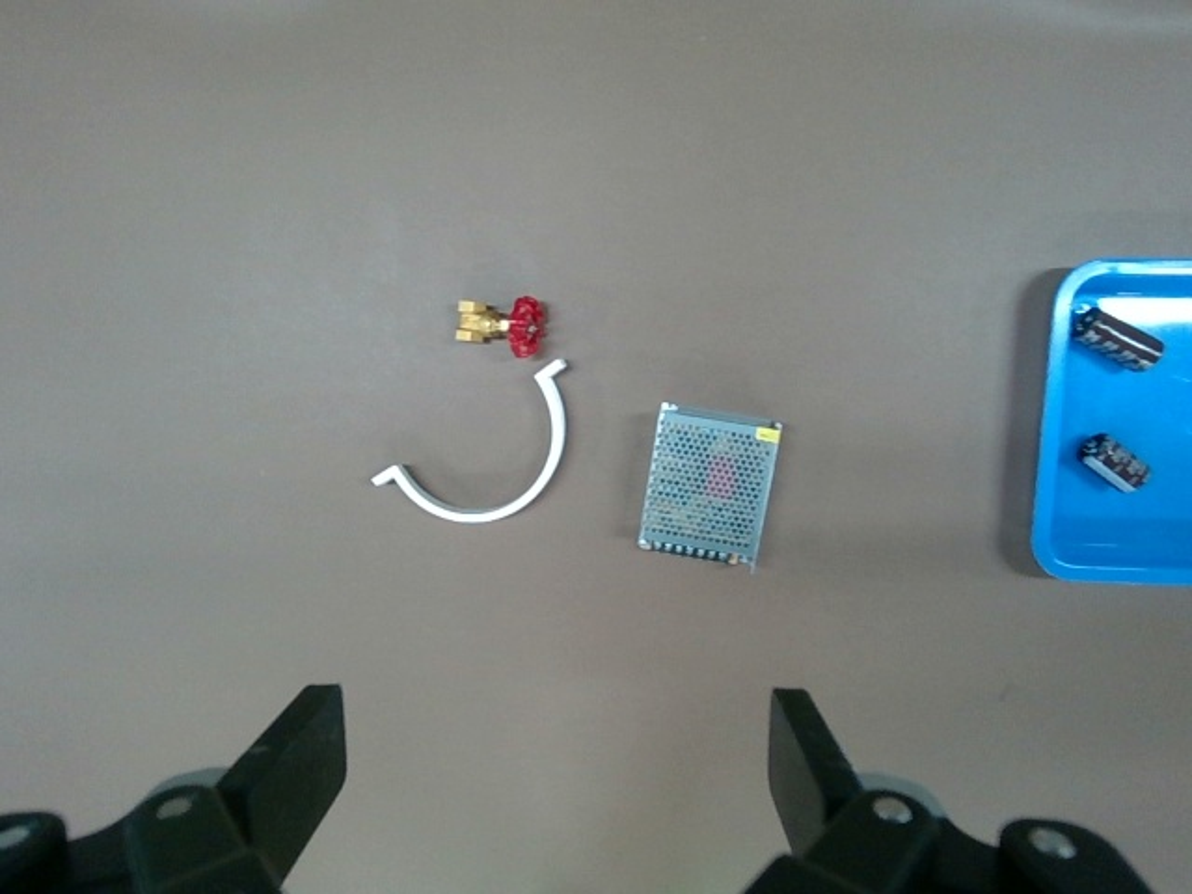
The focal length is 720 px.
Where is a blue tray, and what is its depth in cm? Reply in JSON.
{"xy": [1099, 531], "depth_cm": 62.2}
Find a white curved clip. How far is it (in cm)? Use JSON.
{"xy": [399, 475], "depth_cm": 63.1}
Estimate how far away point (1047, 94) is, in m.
0.584
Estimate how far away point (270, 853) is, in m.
0.122
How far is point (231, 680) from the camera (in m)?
0.689
